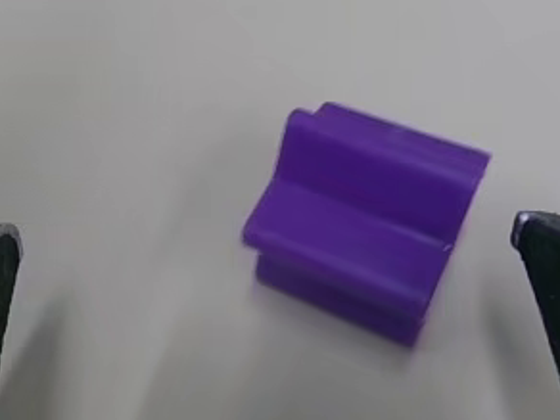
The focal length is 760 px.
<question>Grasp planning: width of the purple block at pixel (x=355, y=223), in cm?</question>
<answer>2.9 centimeters.</answer>
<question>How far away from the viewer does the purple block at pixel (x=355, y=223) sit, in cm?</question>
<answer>11.6 centimeters.</answer>
